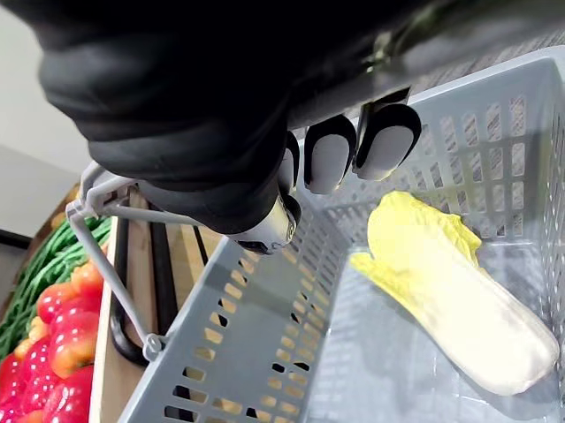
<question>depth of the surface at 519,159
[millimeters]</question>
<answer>219 mm.</answer>
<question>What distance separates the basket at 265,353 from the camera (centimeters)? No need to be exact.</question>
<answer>27 cm.</answer>
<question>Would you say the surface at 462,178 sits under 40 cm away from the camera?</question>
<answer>Yes.</answer>
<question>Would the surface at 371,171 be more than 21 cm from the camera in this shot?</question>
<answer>No.</answer>
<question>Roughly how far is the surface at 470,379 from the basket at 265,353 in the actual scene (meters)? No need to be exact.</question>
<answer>0.18 m.</answer>
